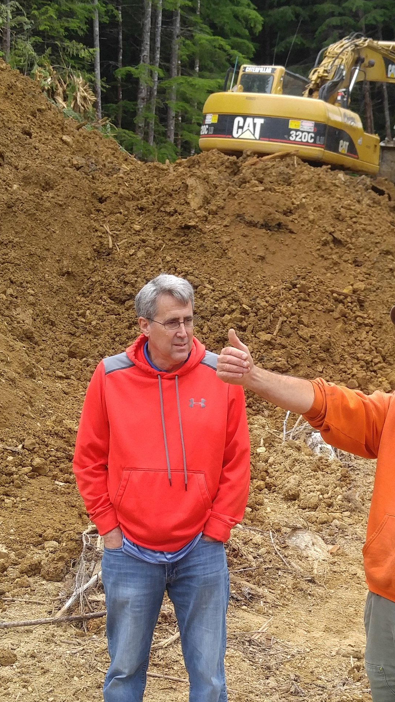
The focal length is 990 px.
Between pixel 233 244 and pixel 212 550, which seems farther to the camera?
pixel 233 244

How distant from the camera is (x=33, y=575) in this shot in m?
5.79

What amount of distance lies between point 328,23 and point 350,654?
25.2 meters

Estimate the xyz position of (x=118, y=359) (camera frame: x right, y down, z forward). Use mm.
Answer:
(-291, 38, 3660)

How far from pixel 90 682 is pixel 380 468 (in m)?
2.34

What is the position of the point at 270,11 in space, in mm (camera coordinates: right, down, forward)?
(2120, -9724, 29361)

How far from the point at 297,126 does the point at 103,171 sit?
3.02 metres

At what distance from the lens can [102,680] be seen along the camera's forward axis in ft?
15.8

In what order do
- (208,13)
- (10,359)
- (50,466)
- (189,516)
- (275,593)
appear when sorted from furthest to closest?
(208,13) > (10,359) > (50,466) > (275,593) > (189,516)

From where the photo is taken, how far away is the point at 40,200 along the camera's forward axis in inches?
416

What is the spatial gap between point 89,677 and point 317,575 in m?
1.99

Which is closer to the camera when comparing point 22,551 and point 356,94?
point 22,551

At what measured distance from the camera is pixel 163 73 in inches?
873

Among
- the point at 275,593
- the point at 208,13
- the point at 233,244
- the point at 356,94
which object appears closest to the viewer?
the point at 275,593

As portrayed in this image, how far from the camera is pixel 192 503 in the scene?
3.54m

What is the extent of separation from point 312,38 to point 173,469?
91.7 ft

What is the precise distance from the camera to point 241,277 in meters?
10.5

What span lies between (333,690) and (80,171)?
7698mm

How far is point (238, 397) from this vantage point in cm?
369

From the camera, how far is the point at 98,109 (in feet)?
63.5

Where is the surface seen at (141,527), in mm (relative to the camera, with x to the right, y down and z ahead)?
(-201, 639, 3536)

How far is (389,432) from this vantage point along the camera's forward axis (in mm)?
3083
